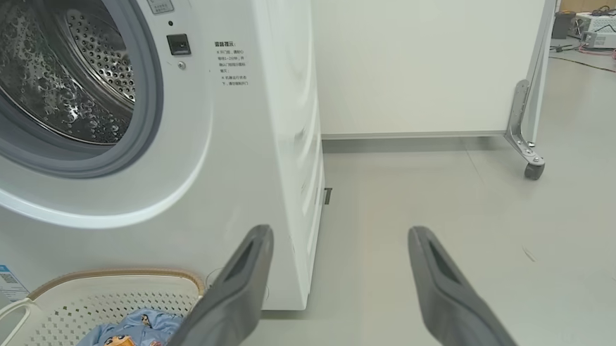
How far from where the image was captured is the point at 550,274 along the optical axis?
65.3 cm

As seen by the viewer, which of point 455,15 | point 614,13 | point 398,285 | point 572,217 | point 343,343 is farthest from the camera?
point 614,13

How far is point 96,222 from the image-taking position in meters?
0.527

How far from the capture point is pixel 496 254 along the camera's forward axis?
72.1 centimetres

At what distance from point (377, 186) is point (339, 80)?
13.30 inches

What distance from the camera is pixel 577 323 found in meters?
0.547

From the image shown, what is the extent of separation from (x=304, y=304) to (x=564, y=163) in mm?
989

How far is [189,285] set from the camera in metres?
0.539

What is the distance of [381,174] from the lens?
110.2 cm

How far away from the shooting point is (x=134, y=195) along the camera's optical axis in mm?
515

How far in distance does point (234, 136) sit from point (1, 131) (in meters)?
0.333

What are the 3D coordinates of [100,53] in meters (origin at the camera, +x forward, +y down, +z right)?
(0.777, -0.243, -0.427)

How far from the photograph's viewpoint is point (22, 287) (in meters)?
0.633

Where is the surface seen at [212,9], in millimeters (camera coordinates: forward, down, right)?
(376, -159, -93)

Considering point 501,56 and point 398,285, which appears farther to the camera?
point 501,56

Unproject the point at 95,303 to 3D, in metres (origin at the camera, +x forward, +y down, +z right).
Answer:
(0.582, 0.224, -0.368)

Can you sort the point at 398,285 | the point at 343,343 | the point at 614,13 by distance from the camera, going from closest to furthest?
the point at 343,343, the point at 398,285, the point at 614,13

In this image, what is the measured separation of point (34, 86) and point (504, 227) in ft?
3.297

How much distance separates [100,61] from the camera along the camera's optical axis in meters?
0.780

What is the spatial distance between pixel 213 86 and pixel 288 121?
129mm

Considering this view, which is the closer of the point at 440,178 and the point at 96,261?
the point at 96,261

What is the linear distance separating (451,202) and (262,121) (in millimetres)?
672

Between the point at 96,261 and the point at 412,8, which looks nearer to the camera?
the point at 96,261
